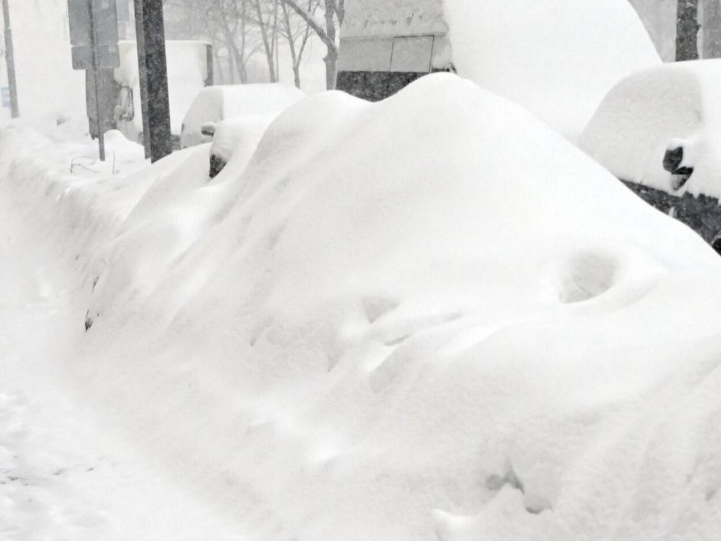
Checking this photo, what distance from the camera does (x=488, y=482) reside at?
155 inches

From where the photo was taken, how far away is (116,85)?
29714 millimetres

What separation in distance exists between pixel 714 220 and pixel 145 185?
6.07 metres

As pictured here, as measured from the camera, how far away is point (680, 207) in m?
7.11

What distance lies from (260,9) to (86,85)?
23937mm

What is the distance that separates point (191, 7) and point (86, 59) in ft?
101

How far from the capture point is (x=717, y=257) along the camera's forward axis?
225 inches

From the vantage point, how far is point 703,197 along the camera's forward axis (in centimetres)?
697

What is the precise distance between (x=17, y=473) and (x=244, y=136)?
12.7 feet

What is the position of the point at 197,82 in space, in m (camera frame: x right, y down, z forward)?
(-3.43, -3.97, 26.91)

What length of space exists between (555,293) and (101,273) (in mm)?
4370

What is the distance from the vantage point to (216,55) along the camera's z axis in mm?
69159

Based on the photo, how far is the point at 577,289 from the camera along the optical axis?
503 cm

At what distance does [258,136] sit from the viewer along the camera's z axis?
29.0ft

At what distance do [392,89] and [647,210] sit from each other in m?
4.73

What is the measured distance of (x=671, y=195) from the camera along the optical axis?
7.21 meters

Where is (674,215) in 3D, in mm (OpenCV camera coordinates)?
(1760, -310, 7141)

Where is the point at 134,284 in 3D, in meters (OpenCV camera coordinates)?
(-1.36, 0.08, 7.68)
